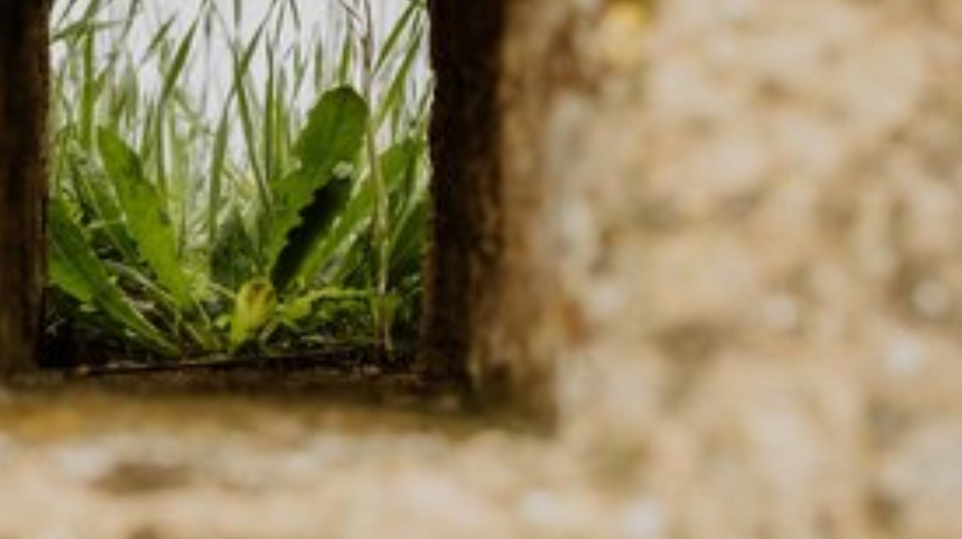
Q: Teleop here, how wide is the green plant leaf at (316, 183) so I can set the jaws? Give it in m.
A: Approx. 0.032 m.
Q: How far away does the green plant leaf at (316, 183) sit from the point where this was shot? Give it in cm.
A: Approx. 131.2 cm.
